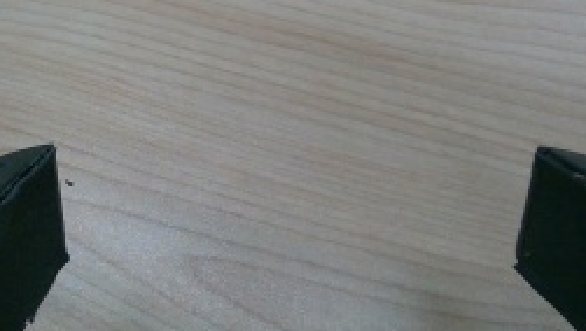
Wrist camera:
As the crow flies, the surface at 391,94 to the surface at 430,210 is 36 mm.
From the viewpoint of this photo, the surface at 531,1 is 164 mm away.
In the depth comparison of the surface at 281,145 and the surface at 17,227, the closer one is the surface at 17,227.
